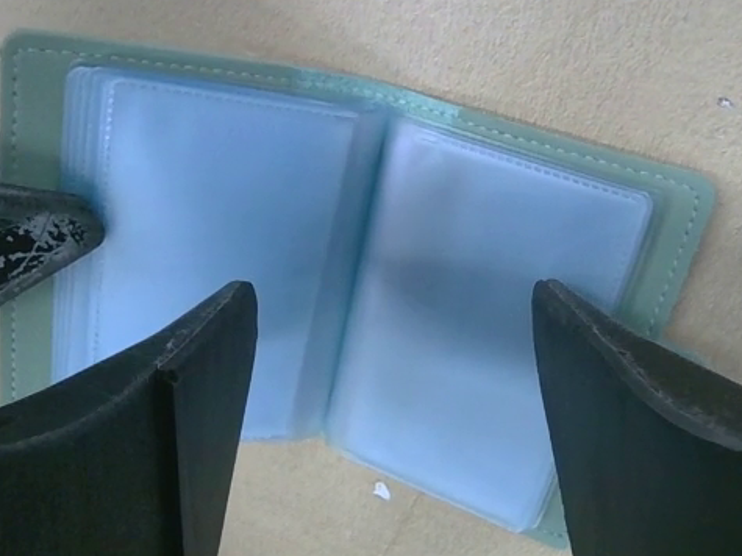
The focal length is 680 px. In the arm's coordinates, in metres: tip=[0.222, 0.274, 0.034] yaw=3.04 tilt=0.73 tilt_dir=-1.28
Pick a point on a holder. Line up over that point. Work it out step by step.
Holder: at (33, 121)
Where the gripper would land: (418, 271)
Offset right in the picture ~ -0.072 m
Offset up in the picture ~ 0.038 m
Picture right, in the arm's axes = (cos(yaw), sin(yaw)) = (cos(3.04), sin(3.04)) = (-0.995, 0.101)
Picture up, in the arm's axes = (-sin(yaw), cos(yaw)) = (-0.101, -0.995)
Move = offset right * picture right + offset up * picture up = -0.072 * (-0.995, 0.101) + 0.038 * (-0.101, -0.995) = (0.068, -0.045) m
New position = tip + move = (0.222, 0.274) + (0.068, -0.045) = (0.290, 0.229) m
Distance to move = sqrt(0.068**2 + (-0.045)**2) = 0.082 m
Lined up to begin with (within 0.02 m)? 0.082 >= 0.02, so no
